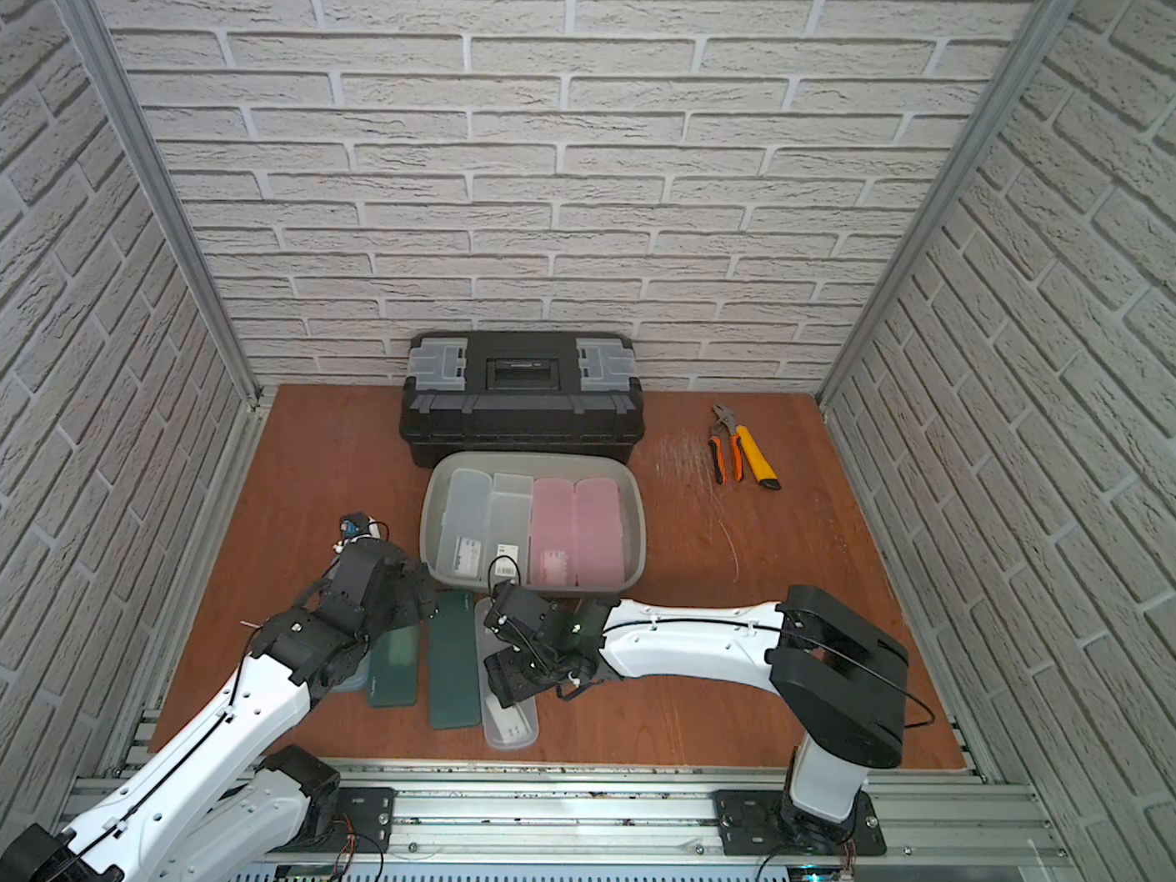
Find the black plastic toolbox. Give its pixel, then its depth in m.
(475, 392), 0.987 m
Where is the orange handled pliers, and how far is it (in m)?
(727, 422), 1.184 m
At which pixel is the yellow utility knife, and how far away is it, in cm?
(766, 477), 109.1 cm
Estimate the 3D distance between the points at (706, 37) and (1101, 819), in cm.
105.2
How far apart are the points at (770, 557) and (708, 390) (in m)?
0.387
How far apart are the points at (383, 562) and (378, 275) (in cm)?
62.8
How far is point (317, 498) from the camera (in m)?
1.075
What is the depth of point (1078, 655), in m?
0.714
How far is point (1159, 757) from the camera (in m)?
0.626
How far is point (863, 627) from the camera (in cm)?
49.8
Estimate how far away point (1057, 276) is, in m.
0.740
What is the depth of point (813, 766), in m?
0.575
